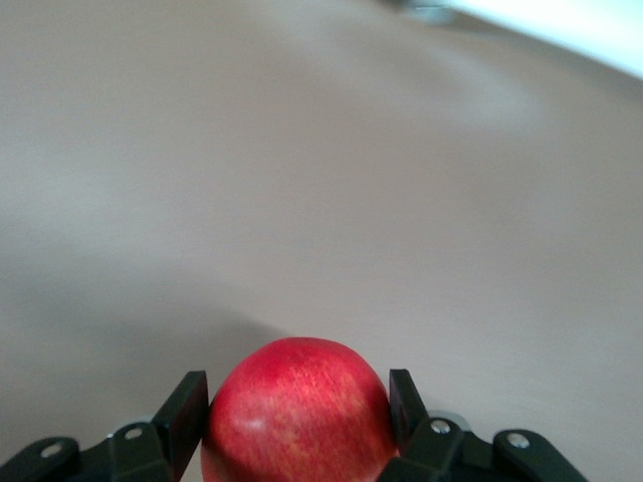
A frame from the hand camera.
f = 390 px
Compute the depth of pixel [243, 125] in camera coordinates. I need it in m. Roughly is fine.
I'd estimate 0.28 meters.
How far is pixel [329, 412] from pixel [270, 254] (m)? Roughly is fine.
Estimated: 0.14 meters.
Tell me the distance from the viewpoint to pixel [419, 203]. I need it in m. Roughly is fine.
Estimated at 0.28 meters.
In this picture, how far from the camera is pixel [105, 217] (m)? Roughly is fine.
I'd say 0.26 meters.
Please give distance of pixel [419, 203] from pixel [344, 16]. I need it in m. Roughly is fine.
0.17 meters
